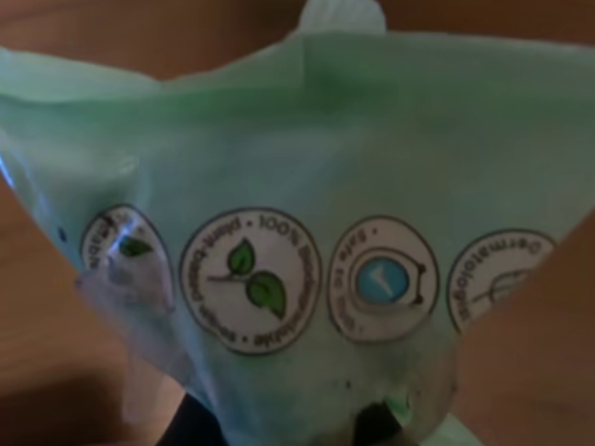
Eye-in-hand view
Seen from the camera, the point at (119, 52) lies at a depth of 177 mm.
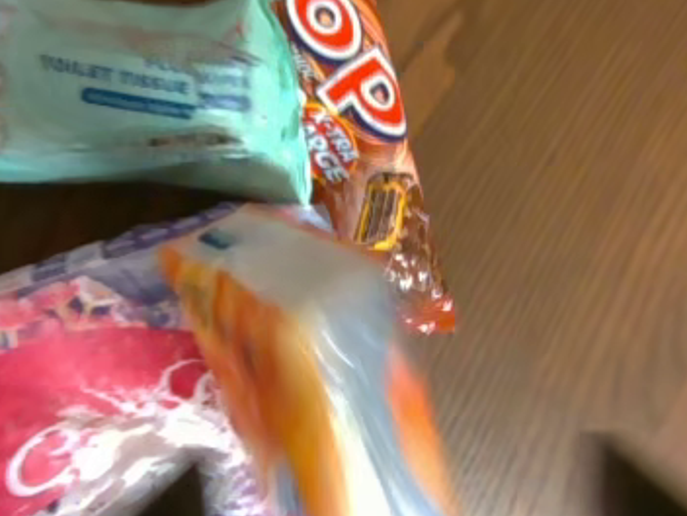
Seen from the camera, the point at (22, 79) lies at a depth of 190 mm.
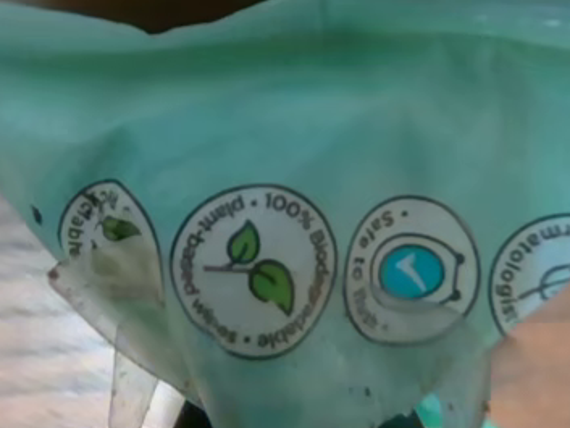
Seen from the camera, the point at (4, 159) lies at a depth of 73 mm.
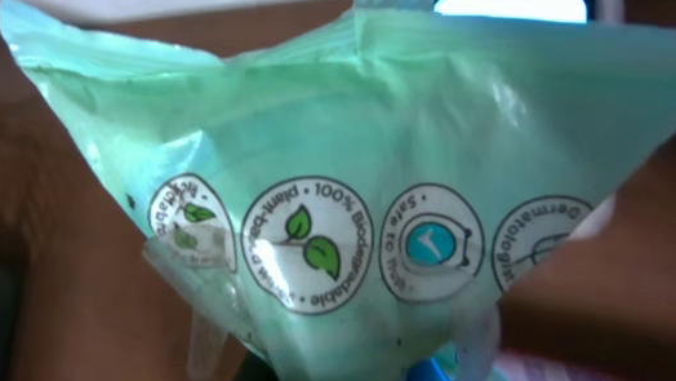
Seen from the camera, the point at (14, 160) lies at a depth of 410 mm.
